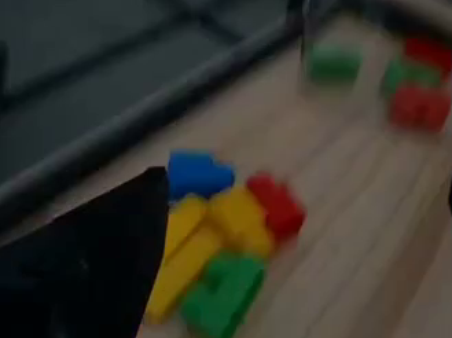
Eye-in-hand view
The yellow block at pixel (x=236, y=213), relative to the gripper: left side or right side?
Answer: Easy: left.
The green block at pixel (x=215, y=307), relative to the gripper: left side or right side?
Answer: Easy: left.
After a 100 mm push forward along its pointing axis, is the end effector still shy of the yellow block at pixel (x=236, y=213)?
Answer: Yep
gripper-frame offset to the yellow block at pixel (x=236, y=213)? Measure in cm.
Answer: Move the gripper 4.4 cm left, 14.0 cm down and 21.0 cm forward.
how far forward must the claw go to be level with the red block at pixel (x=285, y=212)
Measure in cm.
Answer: Roughly 21.7 cm ahead of the tips.
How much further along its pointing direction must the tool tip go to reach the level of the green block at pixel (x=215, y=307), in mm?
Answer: Estimated 141 mm.
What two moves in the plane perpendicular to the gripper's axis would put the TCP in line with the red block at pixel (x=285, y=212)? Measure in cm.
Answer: The sideways and vertical offset from the gripper's axis to the red block at pixel (x=285, y=212) is 0.5 cm left and 14.3 cm down.
